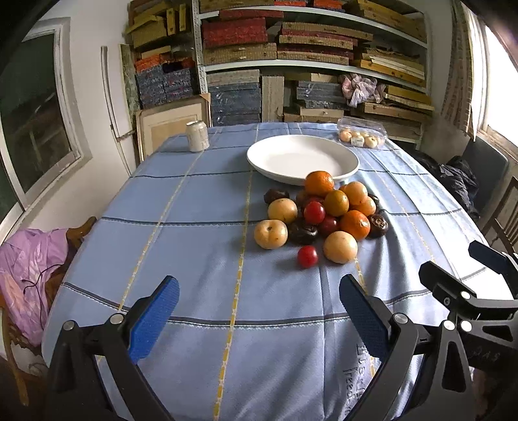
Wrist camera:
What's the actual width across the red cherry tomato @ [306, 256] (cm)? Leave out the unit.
2.6
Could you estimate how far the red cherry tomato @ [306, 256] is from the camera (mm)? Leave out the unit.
237
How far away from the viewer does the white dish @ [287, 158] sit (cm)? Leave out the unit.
46.6
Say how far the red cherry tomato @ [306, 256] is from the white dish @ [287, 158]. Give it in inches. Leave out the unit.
11.8
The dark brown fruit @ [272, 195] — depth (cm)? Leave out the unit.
31.1
